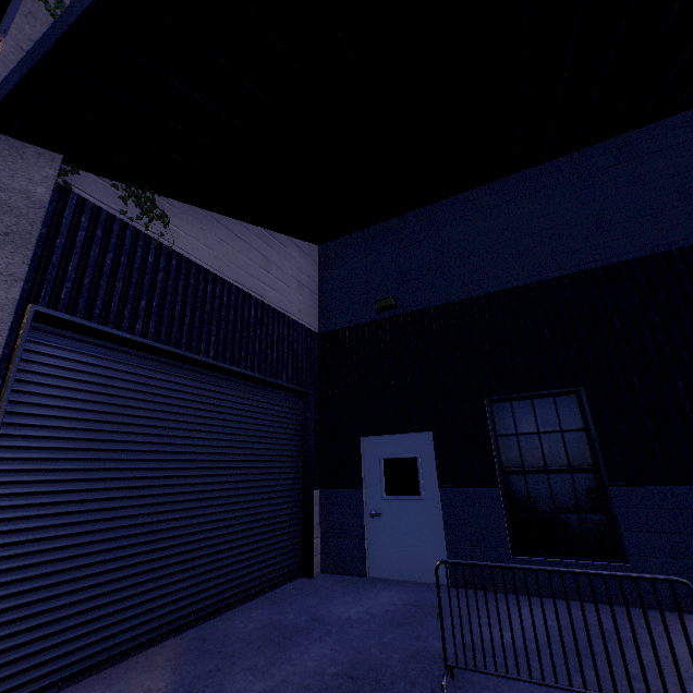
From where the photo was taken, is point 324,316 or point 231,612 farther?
point 324,316

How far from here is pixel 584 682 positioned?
8.91 feet

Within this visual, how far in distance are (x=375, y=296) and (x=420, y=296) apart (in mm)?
1056

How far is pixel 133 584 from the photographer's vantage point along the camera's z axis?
3994 mm

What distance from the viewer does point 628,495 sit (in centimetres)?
499

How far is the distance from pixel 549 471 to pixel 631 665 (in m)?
2.56

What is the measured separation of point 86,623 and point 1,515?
143 cm

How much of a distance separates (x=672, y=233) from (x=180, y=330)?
782 cm

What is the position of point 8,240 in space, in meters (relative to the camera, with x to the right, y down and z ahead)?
(-3.16, -0.99, 3.25)

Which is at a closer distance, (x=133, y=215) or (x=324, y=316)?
(x=133, y=215)

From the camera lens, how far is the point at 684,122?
598 cm

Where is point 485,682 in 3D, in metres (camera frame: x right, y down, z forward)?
(1.26, 3.05, 3.17)

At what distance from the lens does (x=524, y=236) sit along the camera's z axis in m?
6.73

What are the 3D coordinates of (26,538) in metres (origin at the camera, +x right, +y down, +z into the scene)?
(-2.99, 1.80, 3.26)

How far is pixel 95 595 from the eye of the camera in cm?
365

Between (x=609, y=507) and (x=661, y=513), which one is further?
(x=609, y=507)

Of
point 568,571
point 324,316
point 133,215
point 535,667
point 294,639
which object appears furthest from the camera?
point 324,316

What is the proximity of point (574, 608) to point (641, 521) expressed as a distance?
1509 millimetres

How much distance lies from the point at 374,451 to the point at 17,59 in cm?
730

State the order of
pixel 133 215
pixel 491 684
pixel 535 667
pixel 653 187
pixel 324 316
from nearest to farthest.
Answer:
pixel 491 684, pixel 535 667, pixel 133 215, pixel 653 187, pixel 324 316

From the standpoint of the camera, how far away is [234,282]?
6.16 metres

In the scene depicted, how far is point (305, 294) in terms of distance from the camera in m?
8.25

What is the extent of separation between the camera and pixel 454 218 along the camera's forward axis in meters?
7.56
